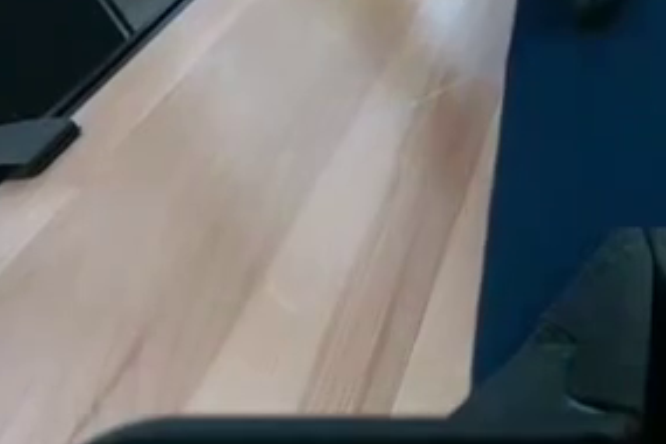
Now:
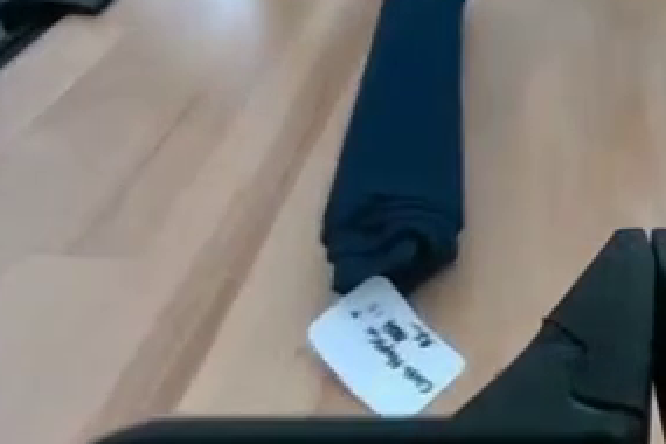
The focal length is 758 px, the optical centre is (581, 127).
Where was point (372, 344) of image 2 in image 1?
out of view
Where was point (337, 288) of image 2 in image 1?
out of view
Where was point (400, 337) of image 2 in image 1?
out of view
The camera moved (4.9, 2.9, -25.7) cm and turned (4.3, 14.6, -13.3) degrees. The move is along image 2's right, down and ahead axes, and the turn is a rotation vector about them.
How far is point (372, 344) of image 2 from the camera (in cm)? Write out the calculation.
In image 1: out of view, so can't triangulate
Depth by eye ≈ 26.2 cm
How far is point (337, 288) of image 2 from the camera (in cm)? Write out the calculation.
In image 1: out of view, so can't triangulate
Depth by eye ≈ 26.4 cm
